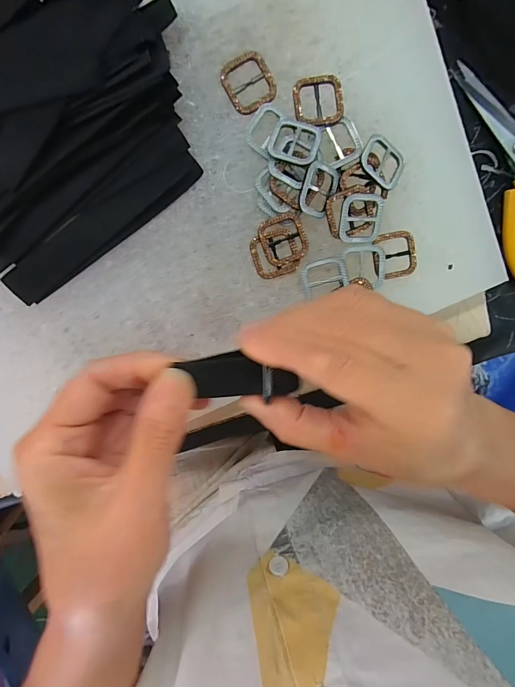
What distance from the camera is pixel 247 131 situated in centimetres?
20.3

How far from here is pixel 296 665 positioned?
178 mm

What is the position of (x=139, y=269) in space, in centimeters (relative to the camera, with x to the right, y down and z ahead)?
(-7.3, -4.6, 21.1)

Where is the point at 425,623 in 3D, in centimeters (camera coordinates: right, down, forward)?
(8.7, 14.6, 17.8)

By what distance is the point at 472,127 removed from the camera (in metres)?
0.26

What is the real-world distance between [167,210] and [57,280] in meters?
0.08

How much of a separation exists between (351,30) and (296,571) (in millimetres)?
334

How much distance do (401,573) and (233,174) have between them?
25.7 cm

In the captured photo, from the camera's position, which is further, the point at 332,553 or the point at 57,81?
the point at 332,553

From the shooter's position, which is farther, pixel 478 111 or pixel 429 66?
pixel 478 111

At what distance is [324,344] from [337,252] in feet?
0.36

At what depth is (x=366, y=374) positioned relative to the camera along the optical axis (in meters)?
0.12

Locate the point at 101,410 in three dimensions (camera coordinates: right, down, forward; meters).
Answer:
(-0.068, 0.029, 0.149)

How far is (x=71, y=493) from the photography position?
132 millimetres

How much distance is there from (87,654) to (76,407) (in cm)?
10.3

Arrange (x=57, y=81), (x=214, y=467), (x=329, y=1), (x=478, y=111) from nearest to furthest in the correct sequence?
(x=57, y=81) → (x=329, y=1) → (x=478, y=111) → (x=214, y=467)

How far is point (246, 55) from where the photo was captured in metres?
0.20

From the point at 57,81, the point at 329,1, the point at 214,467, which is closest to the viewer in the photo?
the point at 57,81

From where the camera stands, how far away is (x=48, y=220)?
195 mm

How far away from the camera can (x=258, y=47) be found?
0.20 m

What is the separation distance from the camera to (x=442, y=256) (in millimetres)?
224

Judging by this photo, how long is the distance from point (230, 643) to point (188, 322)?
185 millimetres

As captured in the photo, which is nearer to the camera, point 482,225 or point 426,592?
point 426,592
